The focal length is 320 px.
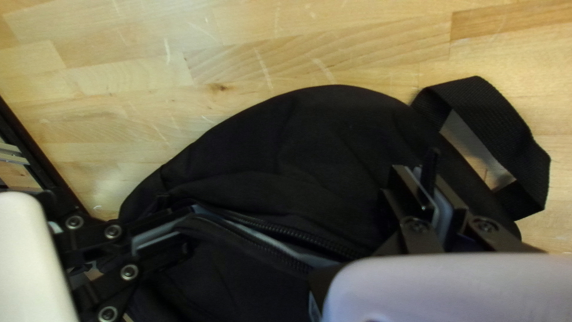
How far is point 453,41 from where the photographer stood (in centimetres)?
19.4

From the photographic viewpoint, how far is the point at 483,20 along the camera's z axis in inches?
7.22

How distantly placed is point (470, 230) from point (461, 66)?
13.1 centimetres

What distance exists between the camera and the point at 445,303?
69mm

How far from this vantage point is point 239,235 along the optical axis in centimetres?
18.5

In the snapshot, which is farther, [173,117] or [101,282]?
[173,117]

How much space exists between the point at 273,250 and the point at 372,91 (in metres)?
0.127

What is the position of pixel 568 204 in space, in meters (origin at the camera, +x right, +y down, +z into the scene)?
(0.210, 0.025, 0.232)

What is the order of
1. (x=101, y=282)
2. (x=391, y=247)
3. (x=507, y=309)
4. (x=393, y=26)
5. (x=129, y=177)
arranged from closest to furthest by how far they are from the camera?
1. (x=507, y=309)
2. (x=391, y=247)
3. (x=101, y=282)
4. (x=393, y=26)
5. (x=129, y=177)

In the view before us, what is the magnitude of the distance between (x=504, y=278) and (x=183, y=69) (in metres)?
0.262

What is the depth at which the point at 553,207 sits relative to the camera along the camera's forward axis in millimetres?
237

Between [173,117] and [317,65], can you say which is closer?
[317,65]

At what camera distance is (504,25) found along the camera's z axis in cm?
18.2

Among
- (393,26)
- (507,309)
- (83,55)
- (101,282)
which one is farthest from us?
(83,55)

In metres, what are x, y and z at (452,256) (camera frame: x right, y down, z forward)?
(0.044, 0.022, 0.082)

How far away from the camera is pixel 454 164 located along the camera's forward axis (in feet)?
0.681

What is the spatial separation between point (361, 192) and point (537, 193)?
11.6cm

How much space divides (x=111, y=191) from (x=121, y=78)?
0.181 m

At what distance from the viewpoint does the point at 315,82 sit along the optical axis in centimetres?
23.8

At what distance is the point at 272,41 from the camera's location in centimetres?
23.0

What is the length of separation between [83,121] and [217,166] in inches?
7.75

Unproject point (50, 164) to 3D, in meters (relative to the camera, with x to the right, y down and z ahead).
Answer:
(-0.311, -0.010, 0.421)

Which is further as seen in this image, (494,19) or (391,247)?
(494,19)
